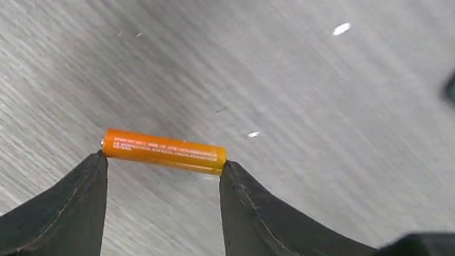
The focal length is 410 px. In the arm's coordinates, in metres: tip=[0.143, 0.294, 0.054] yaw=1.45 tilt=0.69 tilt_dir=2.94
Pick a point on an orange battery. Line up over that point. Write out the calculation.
Orange battery: pixel (121, 144)
Spot straight below the gripper: (163, 168)
Offset right in the picture: about -0.014 m
Offset up in the picture: about 0.009 m
Picture right, in the arm's axes = (cos(yaw), sin(yaw)) = (cos(1.45), sin(1.45)) = (0.121, 0.993)
Picture up, in the arm's axes = (-sin(yaw), cos(yaw)) = (-0.993, 0.121)
Move = offset right * picture right + offset up * picture up = -0.014 * (0.121, 0.993) + 0.009 * (-0.993, 0.121) = (-0.011, -0.013) m
New position = tip + move = (0.143, 0.294) + (-0.011, -0.013) = (0.132, 0.281) m
Length of the move = sqrt((-0.011)^2 + (-0.013)^2) = 0.017 m
Lined up before moving (within 0.02 m)? 0.017 < 0.02, so yes
